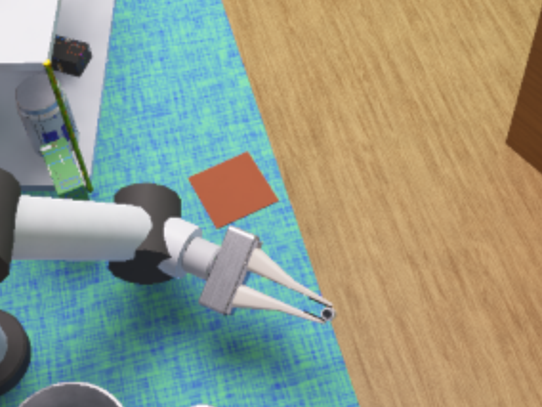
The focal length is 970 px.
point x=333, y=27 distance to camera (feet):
9.4
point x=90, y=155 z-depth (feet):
5.0
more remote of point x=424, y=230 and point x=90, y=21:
point x=424, y=230
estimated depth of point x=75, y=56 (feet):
5.2
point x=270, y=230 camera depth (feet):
4.8
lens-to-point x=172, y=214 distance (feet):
4.3
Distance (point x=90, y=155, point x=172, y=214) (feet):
0.9
